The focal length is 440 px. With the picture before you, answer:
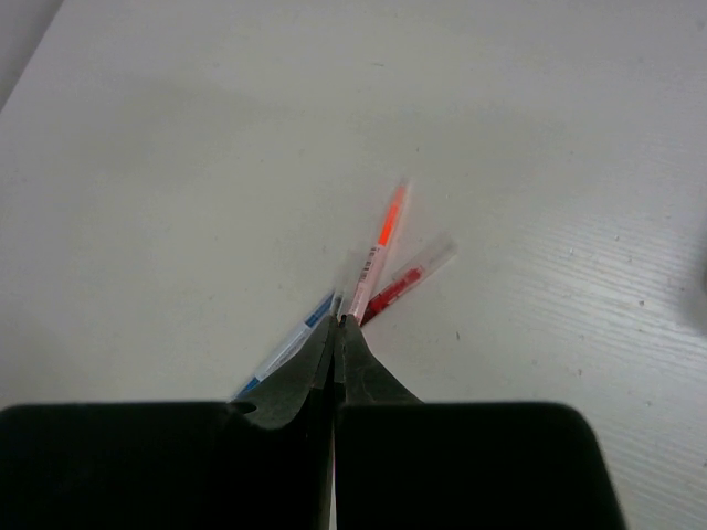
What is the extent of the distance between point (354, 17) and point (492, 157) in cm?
17.1

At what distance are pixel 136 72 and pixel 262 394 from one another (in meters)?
0.430

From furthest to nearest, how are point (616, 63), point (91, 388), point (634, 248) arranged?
1. point (91, 388)
2. point (616, 63)
3. point (634, 248)

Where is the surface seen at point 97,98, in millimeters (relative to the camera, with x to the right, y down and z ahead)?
(-248, -163, 414)

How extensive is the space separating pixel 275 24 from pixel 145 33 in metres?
0.145

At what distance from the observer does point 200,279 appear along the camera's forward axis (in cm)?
32.3

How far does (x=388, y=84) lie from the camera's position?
1.050 ft

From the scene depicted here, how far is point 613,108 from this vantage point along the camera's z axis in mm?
268

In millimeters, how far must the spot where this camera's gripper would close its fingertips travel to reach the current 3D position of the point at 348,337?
30

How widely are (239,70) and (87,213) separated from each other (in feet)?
0.593

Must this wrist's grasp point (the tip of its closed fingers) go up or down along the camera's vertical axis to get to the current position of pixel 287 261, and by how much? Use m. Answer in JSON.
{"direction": "up", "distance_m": 0.024}

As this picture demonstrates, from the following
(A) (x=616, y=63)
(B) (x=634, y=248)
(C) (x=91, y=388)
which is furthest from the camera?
(C) (x=91, y=388)

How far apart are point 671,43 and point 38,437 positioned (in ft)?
1.173

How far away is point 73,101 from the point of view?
0.425m

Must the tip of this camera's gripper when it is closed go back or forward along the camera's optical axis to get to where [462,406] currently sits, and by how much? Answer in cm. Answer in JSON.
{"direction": "back", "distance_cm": 11.5}

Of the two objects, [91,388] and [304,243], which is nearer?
[304,243]

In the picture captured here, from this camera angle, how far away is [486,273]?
26.4cm

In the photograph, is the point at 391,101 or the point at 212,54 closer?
the point at 391,101

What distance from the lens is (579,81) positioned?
0.916ft

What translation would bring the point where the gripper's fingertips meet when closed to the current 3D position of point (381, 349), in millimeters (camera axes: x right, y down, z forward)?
(21, 31, 120)

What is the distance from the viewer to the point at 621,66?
27.4 cm

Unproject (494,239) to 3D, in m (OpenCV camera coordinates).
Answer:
(0.085, -0.018, 0.268)

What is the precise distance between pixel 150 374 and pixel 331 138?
217 millimetres

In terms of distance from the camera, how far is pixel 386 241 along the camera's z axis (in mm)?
279

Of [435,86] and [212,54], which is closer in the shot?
[435,86]

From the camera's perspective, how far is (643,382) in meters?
0.226

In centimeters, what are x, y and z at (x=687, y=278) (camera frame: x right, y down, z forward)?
(17.9, 0.6, 23.3)
